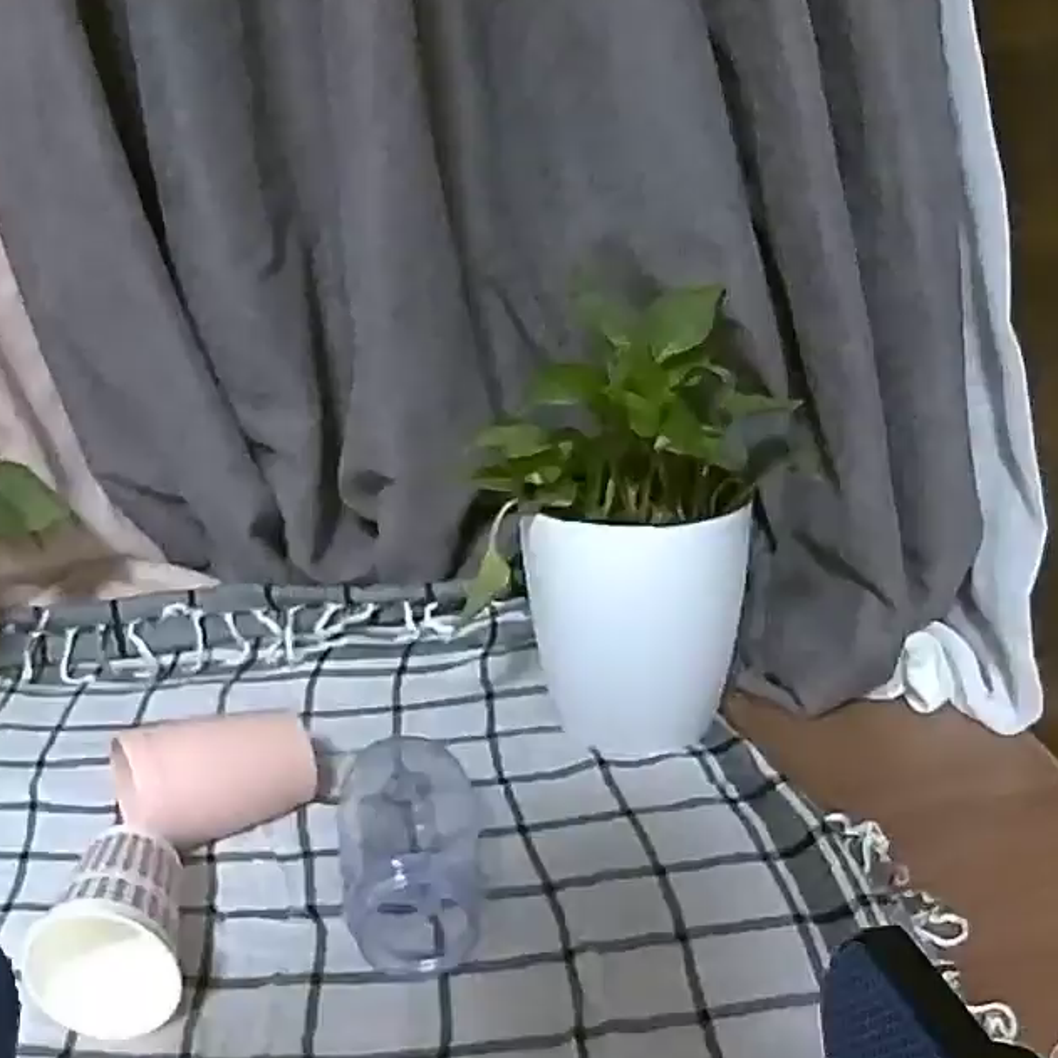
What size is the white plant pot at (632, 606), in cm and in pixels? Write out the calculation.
Physical span ~ 12.2 cm
Edges: (536, 639), (737, 628)
Span in the image = sqrt((737 - 536)**2 + (639 - 628)**2) = 201 px
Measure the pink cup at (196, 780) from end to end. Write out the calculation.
Physical span ~ 11.6 cm
Edges: (116, 794), (316, 761)
Span in the image = sqrt((316 - 116)**2 + (794 - 761)**2) = 203 px
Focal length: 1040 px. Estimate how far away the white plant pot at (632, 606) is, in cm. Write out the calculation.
Distance from the camera = focal length * physical span / span in the image = 1040 * 12.2 / 201 = 63.1 cm
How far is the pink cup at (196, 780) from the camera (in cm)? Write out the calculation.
Distance from the camera = focal length * physical span / span in the image = 1040 * 11.6 / 203 = 59.4 cm
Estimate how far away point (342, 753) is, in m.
0.661
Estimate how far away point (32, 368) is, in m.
0.759
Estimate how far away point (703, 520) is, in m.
0.561
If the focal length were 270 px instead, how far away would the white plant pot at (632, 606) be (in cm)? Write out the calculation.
Distance from the camera = focal length * physical span / span in the image = 270 * 12.2 / 201 = 16.4 cm
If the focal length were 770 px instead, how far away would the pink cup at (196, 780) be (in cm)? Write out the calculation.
Distance from the camera = focal length * physical span / span in the image = 770 * 11.6 / 203 = 44.0 cm
